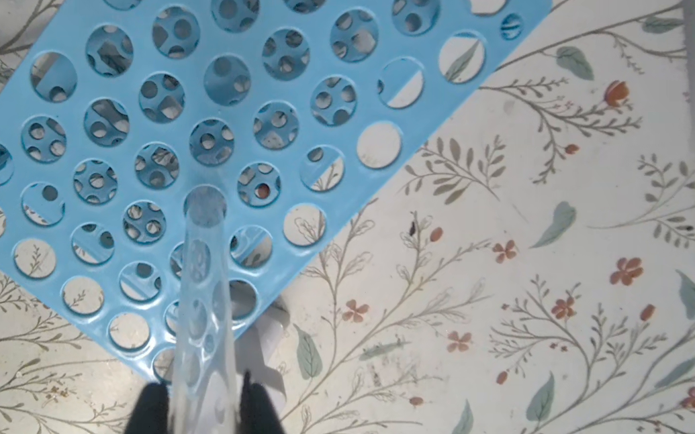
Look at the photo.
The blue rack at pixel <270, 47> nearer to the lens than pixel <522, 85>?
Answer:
yes
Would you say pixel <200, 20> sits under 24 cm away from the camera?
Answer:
yes
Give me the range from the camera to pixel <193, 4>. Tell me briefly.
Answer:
The range from the camera to pixel <193, 4> is 13.7 cm.
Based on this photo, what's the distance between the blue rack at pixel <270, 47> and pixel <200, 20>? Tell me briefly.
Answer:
Measured in 3D, the distance from the blue rack at pixel <270, 47> to pixel <200, 20> is 2.7 cm.
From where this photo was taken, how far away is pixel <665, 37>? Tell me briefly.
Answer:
Measured from the camera, pixel <665, 37> is 25.9 cm away.
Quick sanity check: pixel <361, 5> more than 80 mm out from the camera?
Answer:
yes
